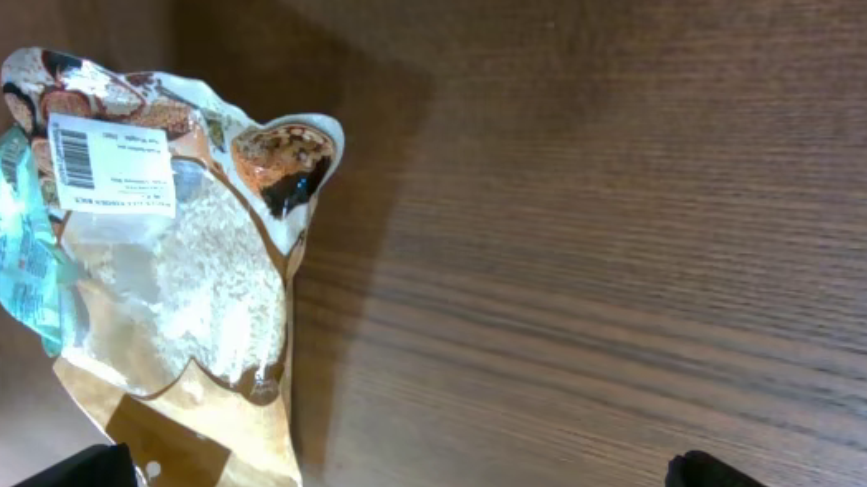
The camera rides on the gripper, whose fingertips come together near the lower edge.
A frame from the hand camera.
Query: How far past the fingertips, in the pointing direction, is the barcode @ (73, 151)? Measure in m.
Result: About 0.14 metres.
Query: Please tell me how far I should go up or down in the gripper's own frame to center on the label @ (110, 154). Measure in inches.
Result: The up/down offset of the label @ (110, 154) from the tool axis, in the gripper's frame, is 1 inch up.
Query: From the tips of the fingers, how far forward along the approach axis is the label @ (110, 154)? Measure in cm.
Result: 14 centimetres in the pointing direction.
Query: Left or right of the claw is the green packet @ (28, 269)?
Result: Left, no doubt.
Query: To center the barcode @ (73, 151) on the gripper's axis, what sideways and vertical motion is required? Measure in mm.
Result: It's 129 millimetres left and 30 millimetres up in the gripper's frame.
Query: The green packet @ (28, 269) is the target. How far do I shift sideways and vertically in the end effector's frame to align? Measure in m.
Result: It's 0.20 metres left and 0.04 metres down.
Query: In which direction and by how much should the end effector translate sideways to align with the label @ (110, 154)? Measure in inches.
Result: Around 4 inches left.
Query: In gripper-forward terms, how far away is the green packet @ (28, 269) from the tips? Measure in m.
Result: 0.20 metres or so.
